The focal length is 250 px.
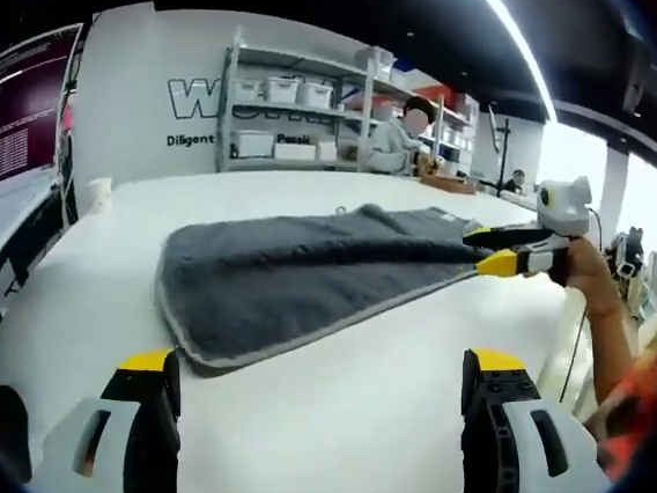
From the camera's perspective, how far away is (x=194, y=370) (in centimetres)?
14.6

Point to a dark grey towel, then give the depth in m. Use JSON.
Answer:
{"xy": [315, 264], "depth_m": 0.308}

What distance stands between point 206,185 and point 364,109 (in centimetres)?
229.0

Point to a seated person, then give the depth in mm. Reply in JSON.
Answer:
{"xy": [396, 142], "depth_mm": 1571}

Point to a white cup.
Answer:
[97,190]

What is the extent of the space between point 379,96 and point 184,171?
9.456 feet

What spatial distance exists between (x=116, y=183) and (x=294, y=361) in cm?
279.5

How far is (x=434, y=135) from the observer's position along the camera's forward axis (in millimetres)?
3329

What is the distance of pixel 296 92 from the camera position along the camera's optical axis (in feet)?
7.040

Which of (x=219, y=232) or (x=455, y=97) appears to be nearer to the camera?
(x=219, y=232)

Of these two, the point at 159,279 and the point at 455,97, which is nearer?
the point at 159,279

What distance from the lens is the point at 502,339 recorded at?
204mm

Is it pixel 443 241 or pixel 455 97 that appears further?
pixel 455 97

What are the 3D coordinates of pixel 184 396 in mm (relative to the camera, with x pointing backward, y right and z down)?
(-124, -98, 104)

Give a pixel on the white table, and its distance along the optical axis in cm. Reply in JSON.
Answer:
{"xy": [325, 431], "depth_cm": 12.2}

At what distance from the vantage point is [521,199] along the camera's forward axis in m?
2.081

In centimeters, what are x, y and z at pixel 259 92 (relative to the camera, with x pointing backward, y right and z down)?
(-202.0, -66.9, -153.4)

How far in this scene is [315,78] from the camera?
257.1 centimetres

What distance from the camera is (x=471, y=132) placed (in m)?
4.143

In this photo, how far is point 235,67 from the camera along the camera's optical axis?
5.155 feet

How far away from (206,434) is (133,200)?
2.289 ft
